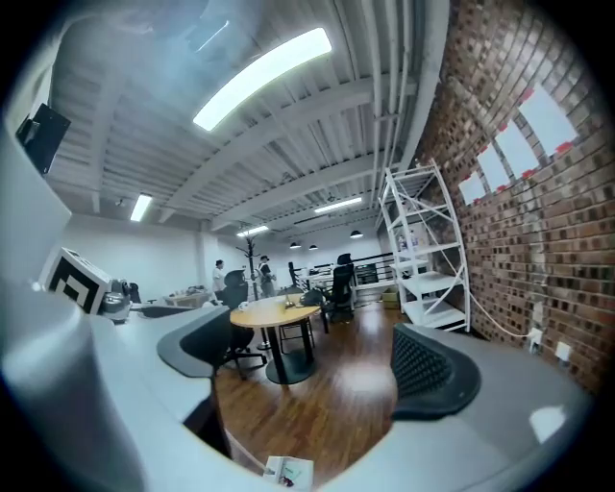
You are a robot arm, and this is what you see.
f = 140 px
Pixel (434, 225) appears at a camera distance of five feet.
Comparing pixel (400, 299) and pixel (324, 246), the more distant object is pixel (324, 246).
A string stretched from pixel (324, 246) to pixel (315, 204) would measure five feet.
